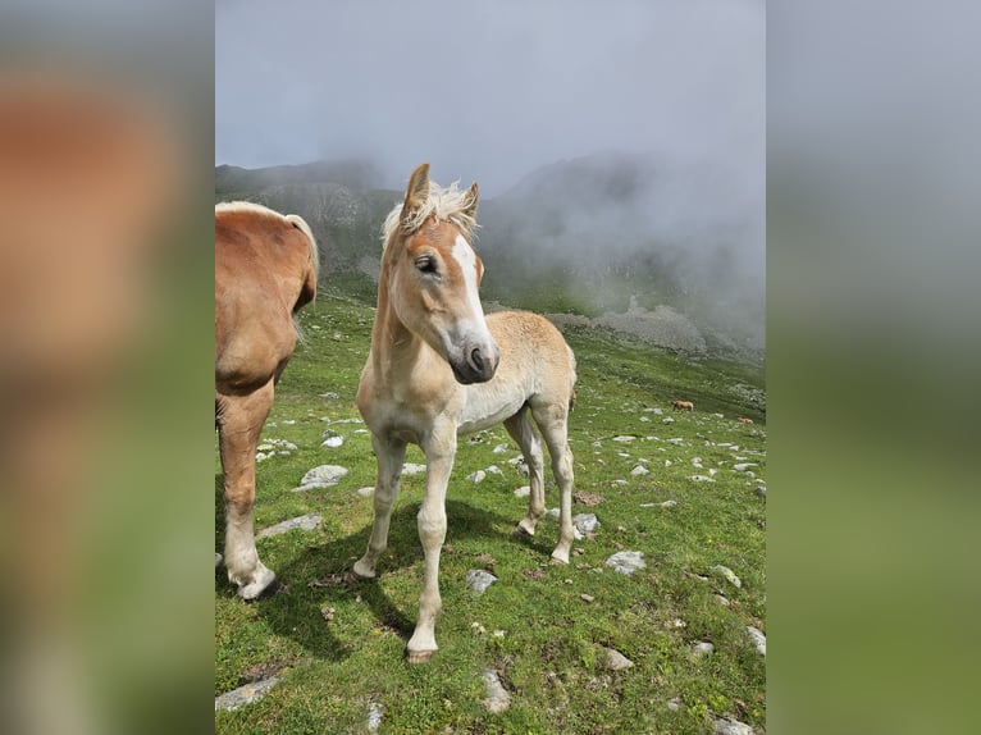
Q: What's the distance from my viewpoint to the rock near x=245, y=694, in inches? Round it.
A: 53 in.
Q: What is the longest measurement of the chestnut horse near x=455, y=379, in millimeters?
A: 1345 mm.
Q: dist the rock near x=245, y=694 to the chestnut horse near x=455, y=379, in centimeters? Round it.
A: 90 cm.
